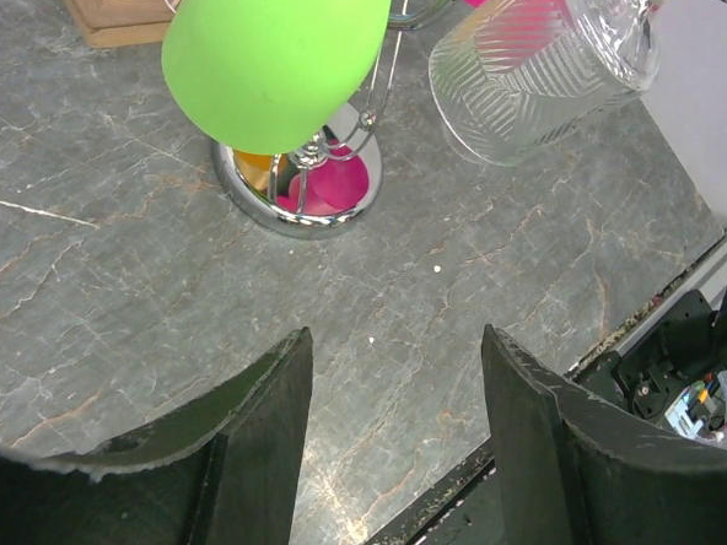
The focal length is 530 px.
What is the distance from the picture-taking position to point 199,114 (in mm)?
239

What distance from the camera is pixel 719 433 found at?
551 mm

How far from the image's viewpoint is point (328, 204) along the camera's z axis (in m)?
0.442

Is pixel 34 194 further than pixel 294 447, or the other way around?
pixel 34 194

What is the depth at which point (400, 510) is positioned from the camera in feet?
1.318

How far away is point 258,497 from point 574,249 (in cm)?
54.2

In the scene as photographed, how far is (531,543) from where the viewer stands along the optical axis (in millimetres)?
91

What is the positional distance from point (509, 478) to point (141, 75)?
1.439 ft

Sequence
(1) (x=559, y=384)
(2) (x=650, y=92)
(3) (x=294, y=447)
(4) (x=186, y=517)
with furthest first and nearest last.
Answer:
(2) (x=650, y=92), (3) (x=294, y=447), (1) (x=559, y=384), (4) (x=186, y=517)

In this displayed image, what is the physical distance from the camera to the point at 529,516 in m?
0.092

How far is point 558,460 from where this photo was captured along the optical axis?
0.246ft

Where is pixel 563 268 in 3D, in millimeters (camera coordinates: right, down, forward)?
(213, -5, 552)

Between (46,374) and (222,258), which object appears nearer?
(46,374)

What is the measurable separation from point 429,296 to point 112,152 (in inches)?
10.91

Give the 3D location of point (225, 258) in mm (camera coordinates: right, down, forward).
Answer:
(-104, -11, 416)

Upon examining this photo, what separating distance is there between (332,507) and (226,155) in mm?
278

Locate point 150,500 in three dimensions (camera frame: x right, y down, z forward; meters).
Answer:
(-0.021, 0.022, 0.054)

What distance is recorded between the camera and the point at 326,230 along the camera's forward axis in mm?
445

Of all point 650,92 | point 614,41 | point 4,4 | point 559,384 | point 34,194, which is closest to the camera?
point 559,384

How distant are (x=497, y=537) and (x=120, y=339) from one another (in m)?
0.324

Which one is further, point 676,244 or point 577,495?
point 676,244

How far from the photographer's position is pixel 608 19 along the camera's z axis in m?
0.178

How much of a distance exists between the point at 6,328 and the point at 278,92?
0.254 metres
